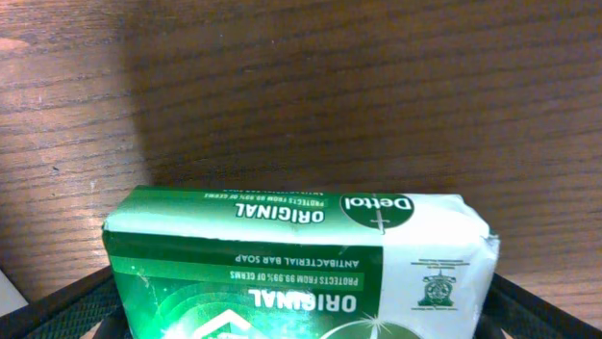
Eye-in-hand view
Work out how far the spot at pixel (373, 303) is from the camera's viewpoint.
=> around 6.9 cm
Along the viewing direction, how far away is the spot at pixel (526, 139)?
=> around 8.1 cm
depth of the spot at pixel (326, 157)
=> around 8.6 cm
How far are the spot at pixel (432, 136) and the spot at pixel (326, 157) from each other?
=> around 2.8 cm
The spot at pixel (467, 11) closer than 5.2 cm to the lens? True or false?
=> false
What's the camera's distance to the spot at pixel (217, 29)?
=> around 7.4 cm
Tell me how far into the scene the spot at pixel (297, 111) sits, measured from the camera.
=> around 8.1 cm
